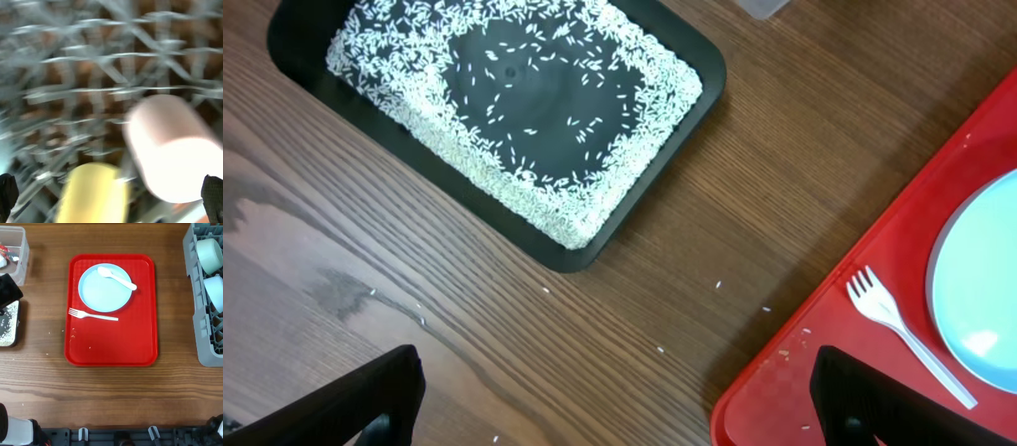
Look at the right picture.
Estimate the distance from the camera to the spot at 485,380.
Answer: 0.344 meters.
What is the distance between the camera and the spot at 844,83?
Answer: 0.295 meters.
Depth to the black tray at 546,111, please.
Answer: 0.303 meters.
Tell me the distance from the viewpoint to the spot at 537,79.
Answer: 0.300 meters.
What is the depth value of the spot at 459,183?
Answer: 0.304 meters.
